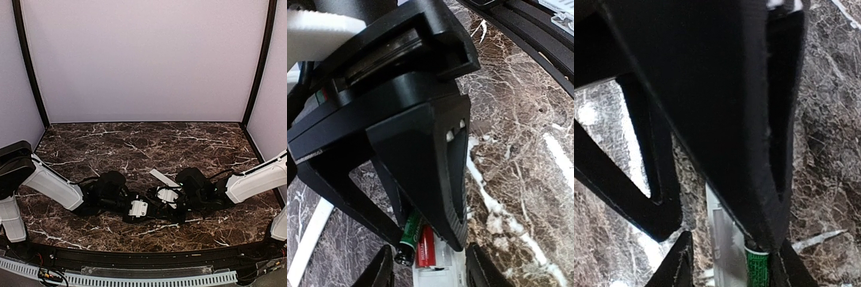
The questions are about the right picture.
* **gap fingertips the remote control at pixel (722, 235) (inches):** 0.3
